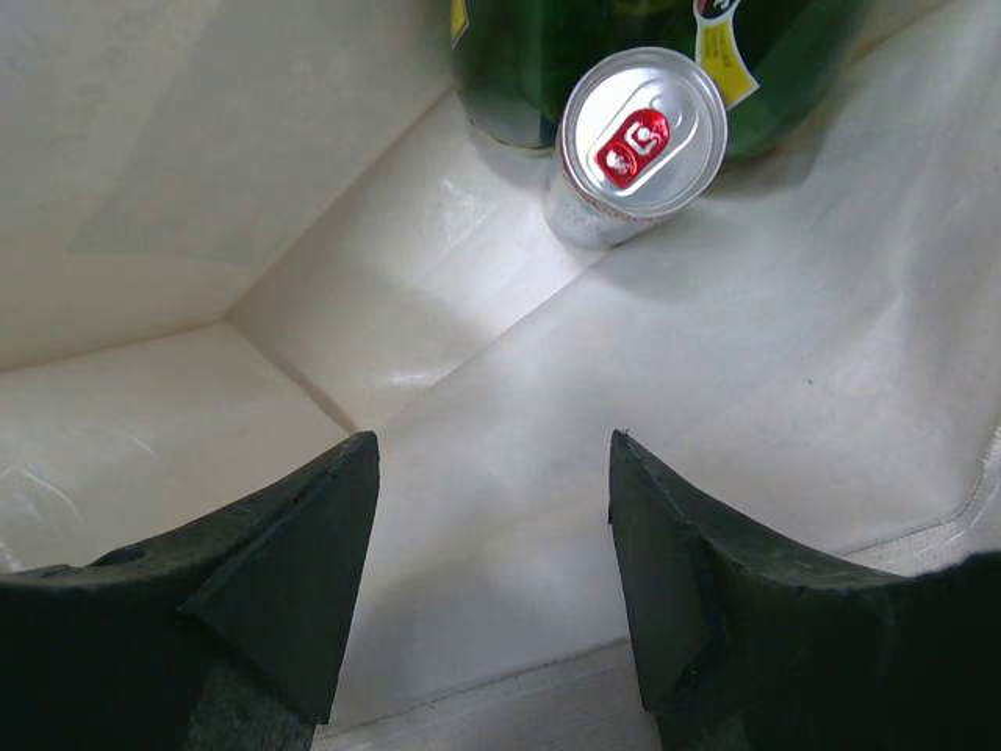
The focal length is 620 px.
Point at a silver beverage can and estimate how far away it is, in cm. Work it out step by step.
Position in the image: (642, 141)
Endpoints: (559, 135), (720, 165)
Span in pixels = √((720 − 559)² + (165 − 135)²) = 164 px
Physical span ≈ 5.1 cm
Distance = focal length × physical span / span in pixels = 620 × 5.1 / 164 = 19.3 cm
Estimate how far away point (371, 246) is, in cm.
32.6
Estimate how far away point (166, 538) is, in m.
0.085
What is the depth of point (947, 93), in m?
0.168
